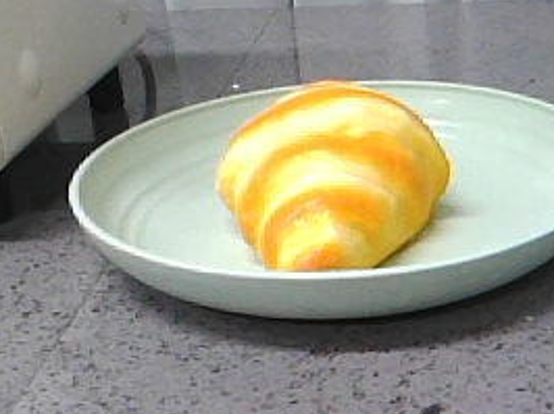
Grasp planning: width of the bread? around 77 mm
Farther one, the plate or the bread? the plate
